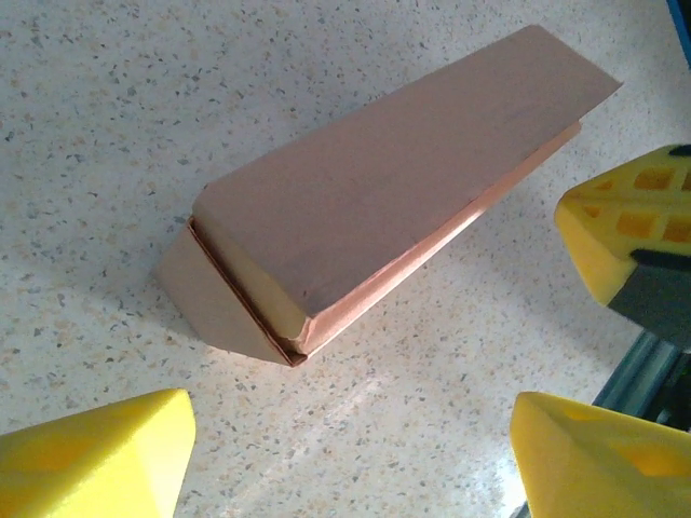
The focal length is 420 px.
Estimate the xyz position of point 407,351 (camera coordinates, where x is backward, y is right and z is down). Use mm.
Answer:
(-238, 35, 53)

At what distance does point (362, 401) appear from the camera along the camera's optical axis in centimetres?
22.0

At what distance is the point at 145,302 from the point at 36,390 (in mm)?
48

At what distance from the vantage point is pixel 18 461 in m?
0.064

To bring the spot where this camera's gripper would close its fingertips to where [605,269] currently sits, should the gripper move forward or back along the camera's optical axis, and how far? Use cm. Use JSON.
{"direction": "forward", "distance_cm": 4.6}

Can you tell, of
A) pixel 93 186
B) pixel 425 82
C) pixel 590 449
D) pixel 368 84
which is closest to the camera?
pixel 590 449

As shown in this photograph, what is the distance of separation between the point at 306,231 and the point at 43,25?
160mm

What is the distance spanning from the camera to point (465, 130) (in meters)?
0.117

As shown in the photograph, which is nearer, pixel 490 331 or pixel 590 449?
pixel 590 449

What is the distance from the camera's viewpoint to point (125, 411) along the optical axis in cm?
7.8

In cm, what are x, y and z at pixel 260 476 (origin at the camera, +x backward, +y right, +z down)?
(-19.0, -3.9, 9.9)

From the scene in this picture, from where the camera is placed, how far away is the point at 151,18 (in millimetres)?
186

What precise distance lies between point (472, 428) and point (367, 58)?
0.231m

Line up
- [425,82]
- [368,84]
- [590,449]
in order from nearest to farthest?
[590,449] < [425,82] < [368,84]

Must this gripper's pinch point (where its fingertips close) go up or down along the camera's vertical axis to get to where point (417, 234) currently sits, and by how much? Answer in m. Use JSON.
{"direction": "up", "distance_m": 0.040}

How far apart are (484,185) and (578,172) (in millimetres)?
287

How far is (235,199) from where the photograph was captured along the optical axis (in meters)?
0.091

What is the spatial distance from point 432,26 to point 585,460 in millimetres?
280

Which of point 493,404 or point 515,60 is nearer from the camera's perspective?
point 515,60

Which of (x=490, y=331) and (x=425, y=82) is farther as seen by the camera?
(x=490, y=331)

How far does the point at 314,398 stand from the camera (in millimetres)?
207

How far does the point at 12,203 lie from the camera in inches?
6.09

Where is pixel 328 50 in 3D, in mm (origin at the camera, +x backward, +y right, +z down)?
(-232, -9, -115)

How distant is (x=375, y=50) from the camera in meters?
0.248

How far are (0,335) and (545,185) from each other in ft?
1.098

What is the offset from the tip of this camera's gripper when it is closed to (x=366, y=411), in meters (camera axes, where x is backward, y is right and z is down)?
(-0.128, 0.010, 0.047)

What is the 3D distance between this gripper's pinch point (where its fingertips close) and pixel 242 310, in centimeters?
3.5
